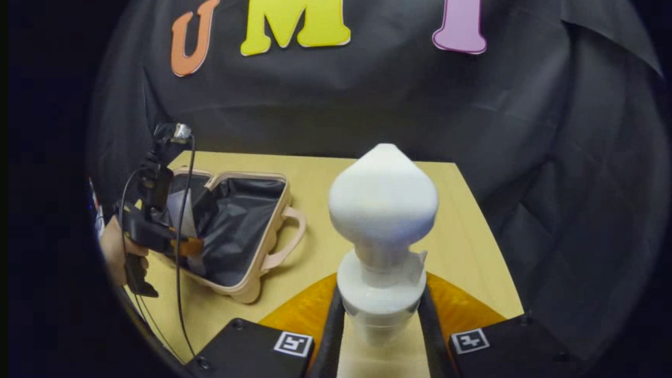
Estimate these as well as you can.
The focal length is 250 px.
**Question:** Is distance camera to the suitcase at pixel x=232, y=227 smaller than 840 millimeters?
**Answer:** Yes.

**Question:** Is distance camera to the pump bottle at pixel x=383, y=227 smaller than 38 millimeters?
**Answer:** No.

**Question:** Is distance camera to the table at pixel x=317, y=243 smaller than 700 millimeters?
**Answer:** Yes.

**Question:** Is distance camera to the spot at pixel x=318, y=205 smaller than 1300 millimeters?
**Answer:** Yes.

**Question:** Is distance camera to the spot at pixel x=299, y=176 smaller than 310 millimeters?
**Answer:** No.

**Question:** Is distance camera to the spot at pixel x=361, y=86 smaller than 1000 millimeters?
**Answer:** Yes.

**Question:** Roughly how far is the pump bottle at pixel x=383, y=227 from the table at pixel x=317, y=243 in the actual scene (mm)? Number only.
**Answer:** 451

